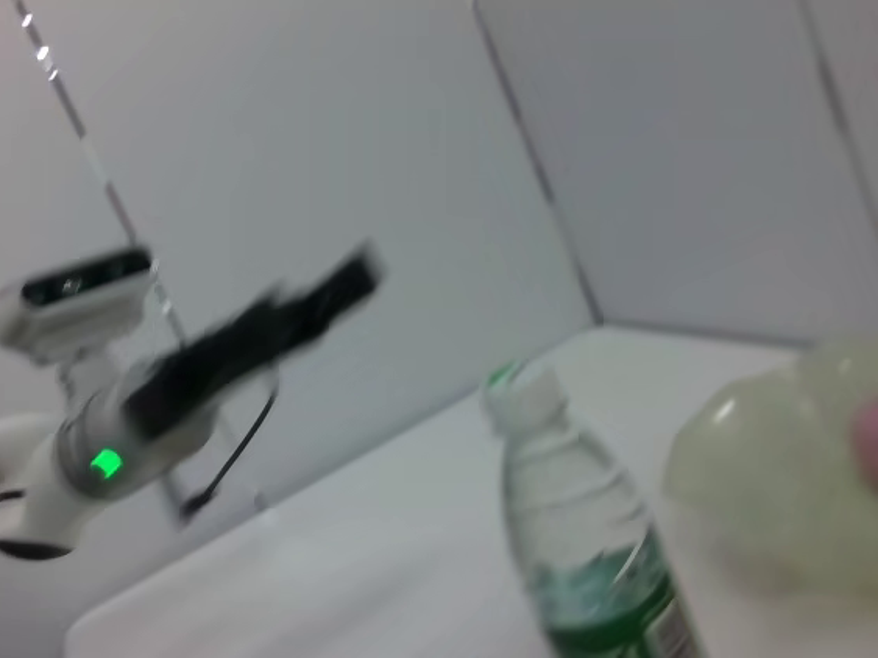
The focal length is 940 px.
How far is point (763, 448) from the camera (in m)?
0.56
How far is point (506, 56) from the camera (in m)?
0.95
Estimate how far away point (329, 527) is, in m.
0.81
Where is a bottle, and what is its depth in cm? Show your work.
Location: (585, 544)
Opposite edges: (510, 546), (640, 497)
Span in the image = √((640 - 510)² + (546 - 497)²) = 139 px
True span ≈ 5.8 cm
Depth = focal length · true span / span in the image = 940 · 5.8 / 139 = 39.2 cm
